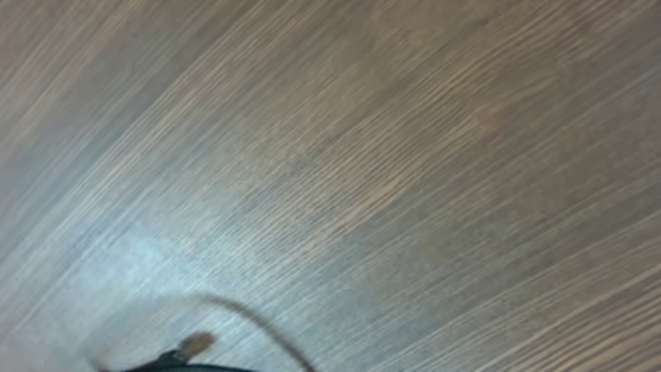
(1) The surface at <565, 78> is how far from the camera (m)?
Solution: 0.31 meters
(2) Is the surface at <582, 186> or the surface at <232, 173> the nearer one?
Solution: the surface at <582, 186>
(3) I'm trying to tell which is farther from the camera, the surface at <16, 220> or the surface at <535, 203>.
Solution: the surface at <16, 220>
(4) Please estimate how far the surface at <245, 4> lies from the surface at <582, 186>. In m, please.
Solution: 0.23 meters
(5) How far away does the surface at <87, 136> sit from the point where this was shot (m)?
Solution: 0.40 meters
